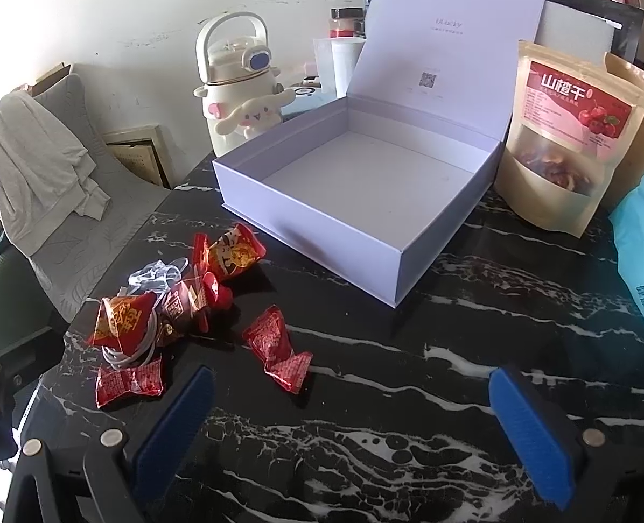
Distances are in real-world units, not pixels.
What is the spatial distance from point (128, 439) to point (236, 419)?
0.149 metres

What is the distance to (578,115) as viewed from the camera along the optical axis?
213 mm

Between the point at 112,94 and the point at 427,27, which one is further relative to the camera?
the point at 112,94

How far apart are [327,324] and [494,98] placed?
1.011ft

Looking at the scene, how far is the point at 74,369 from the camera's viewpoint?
231 mm

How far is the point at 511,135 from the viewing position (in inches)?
11.62

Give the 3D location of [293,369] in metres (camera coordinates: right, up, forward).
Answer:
(-0.019, -0.069, 0.205)

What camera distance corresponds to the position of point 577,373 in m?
0.188

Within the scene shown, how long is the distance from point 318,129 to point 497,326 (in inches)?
12.69

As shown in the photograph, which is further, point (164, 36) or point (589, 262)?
point (164, 36)

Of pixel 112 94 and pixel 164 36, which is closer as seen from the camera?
pixel 164 36

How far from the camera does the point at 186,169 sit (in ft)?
3.085

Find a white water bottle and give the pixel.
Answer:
[240, 96]

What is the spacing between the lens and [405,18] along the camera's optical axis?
350mm

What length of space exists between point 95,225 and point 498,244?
937mm

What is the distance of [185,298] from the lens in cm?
23.9

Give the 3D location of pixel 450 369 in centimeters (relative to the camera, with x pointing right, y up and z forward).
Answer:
(8.9, -7.6, 21.1)

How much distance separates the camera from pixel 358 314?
0.250 m

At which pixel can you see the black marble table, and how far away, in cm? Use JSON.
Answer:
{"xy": [407, 462], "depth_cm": 17.1}

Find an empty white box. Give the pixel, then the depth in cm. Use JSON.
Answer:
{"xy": [370, 198], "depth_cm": 34.1}
